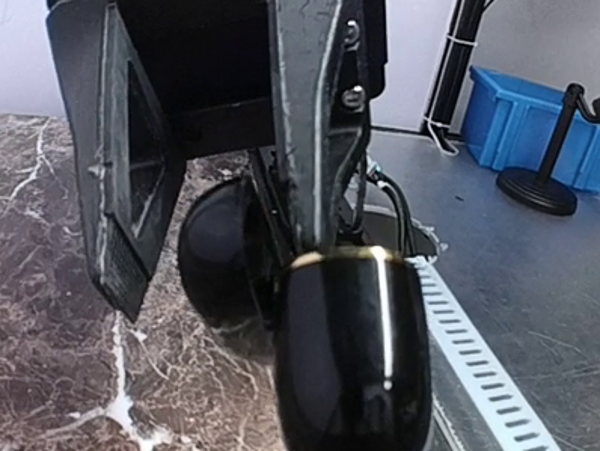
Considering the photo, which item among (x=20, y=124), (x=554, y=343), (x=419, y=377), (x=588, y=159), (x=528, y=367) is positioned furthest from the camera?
(x=588, y=159)

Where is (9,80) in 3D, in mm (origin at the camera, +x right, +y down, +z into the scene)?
(-383, -181, 587)

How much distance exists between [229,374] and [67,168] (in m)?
0.284

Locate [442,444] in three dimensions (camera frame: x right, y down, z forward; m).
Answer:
(0.075, 0.120, 0.258)

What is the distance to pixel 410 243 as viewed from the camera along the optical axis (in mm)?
441

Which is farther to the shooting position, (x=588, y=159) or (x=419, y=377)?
(x=588, y=159)

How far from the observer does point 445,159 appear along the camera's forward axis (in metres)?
0.670

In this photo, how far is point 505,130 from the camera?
2.085 ft

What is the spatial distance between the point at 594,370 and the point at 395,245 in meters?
0.198

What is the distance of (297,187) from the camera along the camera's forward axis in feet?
0.310

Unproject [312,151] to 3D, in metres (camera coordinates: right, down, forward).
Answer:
(0.002, -0.014, 0.096)

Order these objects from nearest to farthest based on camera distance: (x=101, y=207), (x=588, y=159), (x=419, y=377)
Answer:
(x=419, y=377)
(x=101, y=207)
(x=588, y=159)

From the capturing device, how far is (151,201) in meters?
0.132

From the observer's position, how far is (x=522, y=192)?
0.586 metres

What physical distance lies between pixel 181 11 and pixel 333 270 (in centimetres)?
9.6

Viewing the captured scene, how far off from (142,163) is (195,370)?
17.0 centimetres

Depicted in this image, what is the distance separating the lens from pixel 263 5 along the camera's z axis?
13.1 cm

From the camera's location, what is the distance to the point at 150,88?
14.4 cm

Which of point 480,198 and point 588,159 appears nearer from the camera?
point 480,198

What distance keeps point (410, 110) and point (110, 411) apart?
0.612 metres

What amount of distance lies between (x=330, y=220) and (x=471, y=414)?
0.236 meters

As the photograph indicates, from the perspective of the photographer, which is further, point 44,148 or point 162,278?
point 44,148

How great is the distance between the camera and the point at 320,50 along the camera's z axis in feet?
0.341
